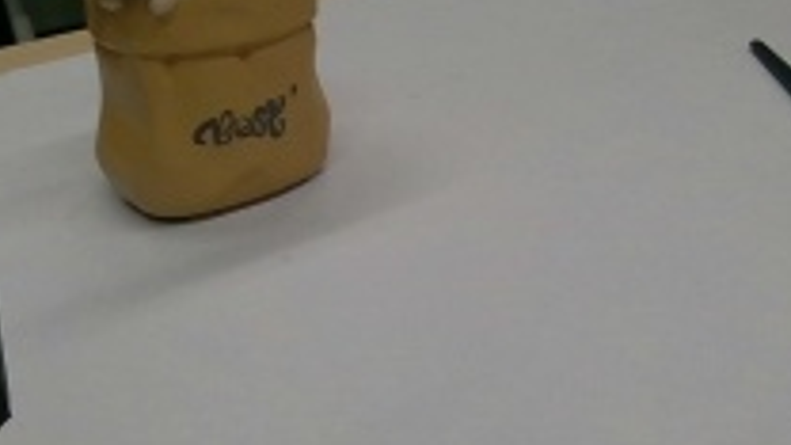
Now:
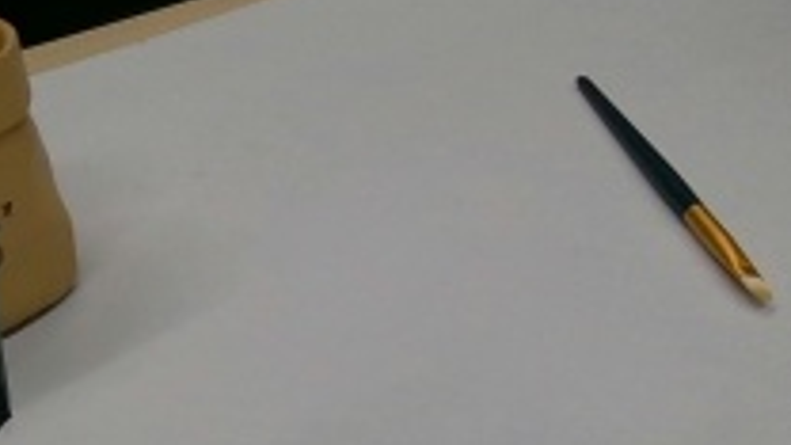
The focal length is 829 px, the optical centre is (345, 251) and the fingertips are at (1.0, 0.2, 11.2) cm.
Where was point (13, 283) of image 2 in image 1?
[287, 152]
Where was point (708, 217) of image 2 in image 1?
out of view
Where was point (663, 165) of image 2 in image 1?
out of view
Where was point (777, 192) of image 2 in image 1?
out of view
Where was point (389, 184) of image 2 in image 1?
[581, 114]
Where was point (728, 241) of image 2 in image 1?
out of view
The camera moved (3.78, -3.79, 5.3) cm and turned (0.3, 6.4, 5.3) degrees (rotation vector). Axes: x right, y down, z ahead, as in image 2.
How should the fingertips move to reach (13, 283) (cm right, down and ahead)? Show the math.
Same point in image 1: (287, 152)
Lens distortion: small
Corrected for the turn = (287, 152) rotated by (-0.3, -6.4, -5.3) degrees = (184, 165)
Parallax in x = 184 - 13 = 171 px
Pixels from centre = 184 - 345 = -161 px
Depth = (focal length · move right - pixels from centre · move ahead) / parallax = (829 · 3.78 - (-161) · 5.3) / 171 = (3133.62 - (-853.3)) / 171 = 3986.92 / 171 = 23.3 cm
Right of the camera = (x - centre x) · depth / focal length = (13 - 345) · 23.3 / 829 = -9.3 cm
Down from the camera = (y - centre y) · depth / focal length = (283 - 251) · 23.3 / 829 = 0.9 cm
Offset = (right, down, depth) - fingertips = (-9.3, 0.9, 23.3) - (1.0, 0.2, 11.2) = (-10.3, 0.7, 12.1) cm
If I closed now, would that point be between the fingertips? no
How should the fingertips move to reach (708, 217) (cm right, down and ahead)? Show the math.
Same point in image 1: out of view, so can't triangulate
Estimated depth ≈ 25.0 cm
Right of the camera = (x - centre x) · depth / focal length = (708 - 345) · 25.0 / 829 = 10.9 cm
Down from the camera = (y - centre y) · depth / focal length = (217 - 251) · 25.0 / 829 = -1.0 cm
Offset = (right, down, depth) - fingertips = (10.9, -1.0, 25.0) - (1.0, 0.2, 11.2) = (9.9, -1.2, 13.8) cm
If I closed now, would that point be between the fingertips? no
